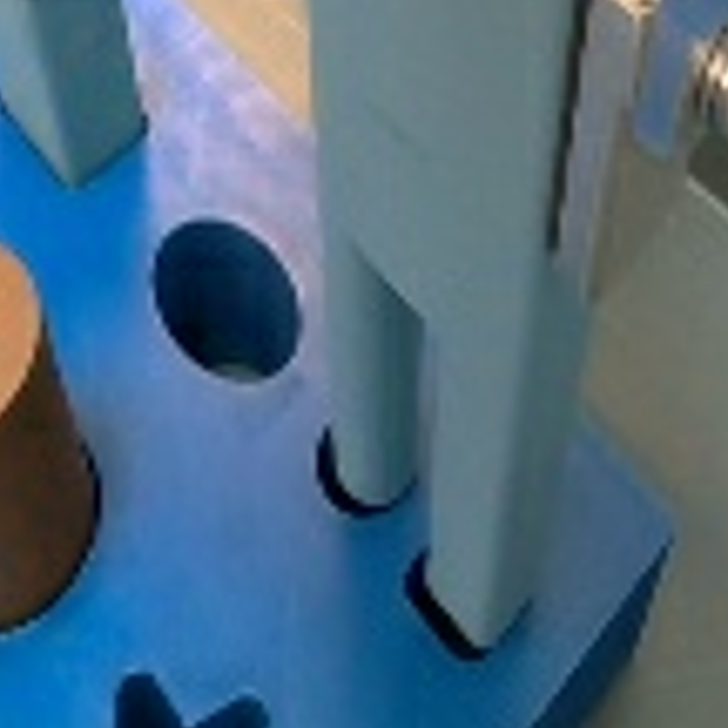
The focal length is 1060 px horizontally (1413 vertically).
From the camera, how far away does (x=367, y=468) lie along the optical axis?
22.6 centimetres

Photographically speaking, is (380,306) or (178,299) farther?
(178,299)

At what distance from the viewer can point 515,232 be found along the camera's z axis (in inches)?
5.52

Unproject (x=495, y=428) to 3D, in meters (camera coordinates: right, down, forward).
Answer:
(0.021, 0.008, 0.169)

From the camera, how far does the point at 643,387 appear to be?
0.32m

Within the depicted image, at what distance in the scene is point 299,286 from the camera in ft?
0.89

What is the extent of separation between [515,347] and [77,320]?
0.15 m

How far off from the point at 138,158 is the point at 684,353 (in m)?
0.17

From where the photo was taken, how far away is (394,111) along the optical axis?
14.9cm

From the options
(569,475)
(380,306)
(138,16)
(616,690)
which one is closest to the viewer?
(380,306)

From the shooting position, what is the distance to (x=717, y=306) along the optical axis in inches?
12.94

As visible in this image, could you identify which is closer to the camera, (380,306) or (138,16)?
(380,306)

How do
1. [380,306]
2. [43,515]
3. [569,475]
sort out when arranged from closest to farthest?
[380,306] → [43,515] → [569,475]

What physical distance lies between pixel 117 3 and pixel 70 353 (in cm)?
6.8

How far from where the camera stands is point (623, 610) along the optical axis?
0.780 ft

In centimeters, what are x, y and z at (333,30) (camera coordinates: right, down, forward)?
(-0.4, -3.6, 15.1)

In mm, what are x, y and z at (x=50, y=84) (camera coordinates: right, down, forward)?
(-79, -53, 266)

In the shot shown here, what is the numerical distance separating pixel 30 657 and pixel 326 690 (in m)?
0.06

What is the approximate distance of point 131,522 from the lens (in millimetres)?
242

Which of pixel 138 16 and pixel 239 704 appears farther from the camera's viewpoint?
pixel 138 16

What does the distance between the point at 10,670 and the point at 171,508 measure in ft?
0.14

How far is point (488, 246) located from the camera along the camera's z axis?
0.480 feet

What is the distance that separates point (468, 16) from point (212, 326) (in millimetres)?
192
